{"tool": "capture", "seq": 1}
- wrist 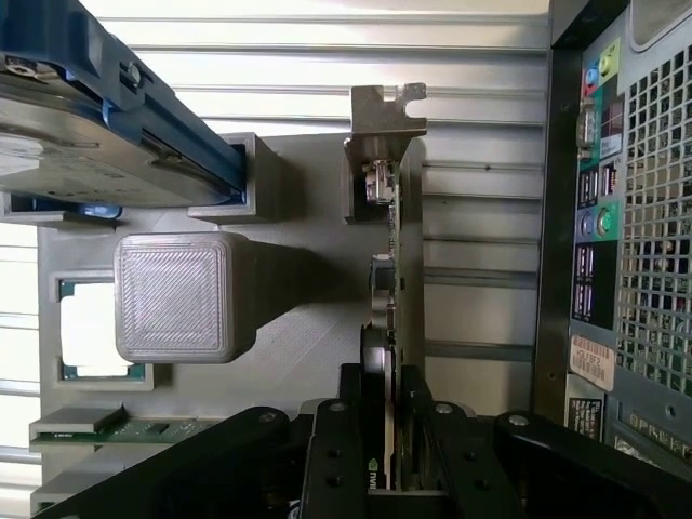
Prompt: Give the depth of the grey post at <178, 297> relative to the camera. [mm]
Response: 91 mm or so.

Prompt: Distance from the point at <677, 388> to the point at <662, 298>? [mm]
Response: About 29 mm.

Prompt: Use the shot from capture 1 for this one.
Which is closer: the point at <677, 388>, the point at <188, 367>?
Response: Going with the point at <677, 388>.

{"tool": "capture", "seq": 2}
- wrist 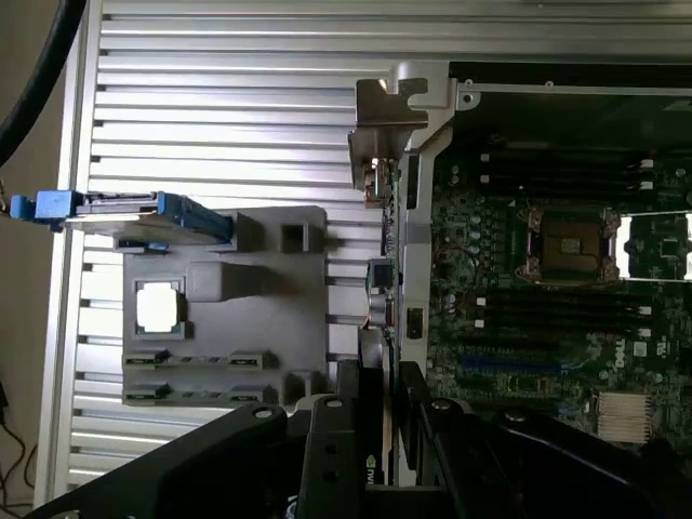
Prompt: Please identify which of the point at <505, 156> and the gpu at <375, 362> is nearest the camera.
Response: The gpu at <375, 362>, it seems.

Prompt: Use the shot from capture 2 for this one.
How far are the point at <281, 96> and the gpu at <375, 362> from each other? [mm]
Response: That's roughly 383 mm.

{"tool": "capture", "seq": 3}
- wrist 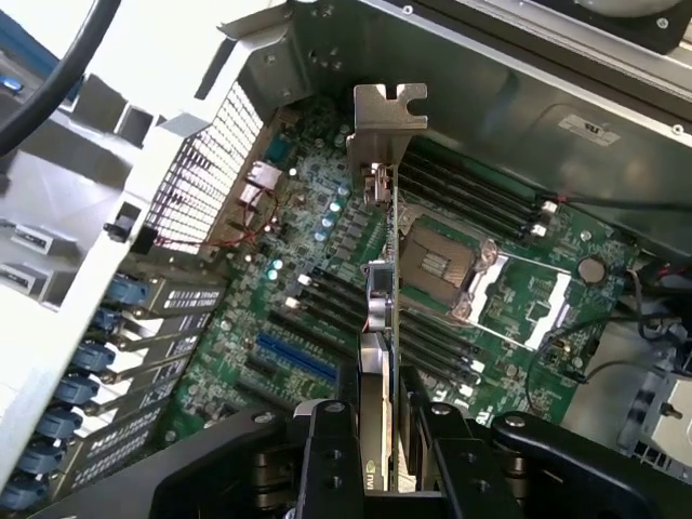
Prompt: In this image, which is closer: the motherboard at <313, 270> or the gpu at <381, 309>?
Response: Pretty sure it's the gpu.

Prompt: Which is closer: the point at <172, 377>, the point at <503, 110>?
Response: Should be the point at <503, 110>.

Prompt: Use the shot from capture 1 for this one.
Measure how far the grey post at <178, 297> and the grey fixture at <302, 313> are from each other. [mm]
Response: Roughly 142 mm in a straight line.

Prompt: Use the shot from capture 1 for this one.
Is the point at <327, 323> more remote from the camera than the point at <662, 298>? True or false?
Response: true

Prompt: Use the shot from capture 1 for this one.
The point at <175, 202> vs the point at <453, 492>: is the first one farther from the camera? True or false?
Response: true

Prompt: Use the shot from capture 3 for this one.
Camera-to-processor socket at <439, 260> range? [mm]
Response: Its depth is about 341 mm.

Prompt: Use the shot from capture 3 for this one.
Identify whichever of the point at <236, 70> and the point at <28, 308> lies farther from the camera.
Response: The point at <28, 308> sits farther back.

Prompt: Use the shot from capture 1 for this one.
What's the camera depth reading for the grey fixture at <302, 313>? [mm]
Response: Maybe 232 mm.

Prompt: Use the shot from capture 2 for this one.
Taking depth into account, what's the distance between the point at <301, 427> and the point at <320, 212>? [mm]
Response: ~351 mm

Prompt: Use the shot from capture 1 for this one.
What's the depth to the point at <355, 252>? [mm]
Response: The camera is 229 mm from the point at <355, 252>.

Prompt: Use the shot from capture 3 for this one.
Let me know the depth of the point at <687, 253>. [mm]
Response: 311 mm from the camera.

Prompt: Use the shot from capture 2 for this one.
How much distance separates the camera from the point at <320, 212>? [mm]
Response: Roughly 444 mm from the viewpoint.

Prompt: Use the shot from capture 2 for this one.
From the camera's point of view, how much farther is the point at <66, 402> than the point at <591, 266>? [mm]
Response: Close to 65 mm.

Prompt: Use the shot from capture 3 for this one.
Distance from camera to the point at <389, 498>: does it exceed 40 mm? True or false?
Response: true

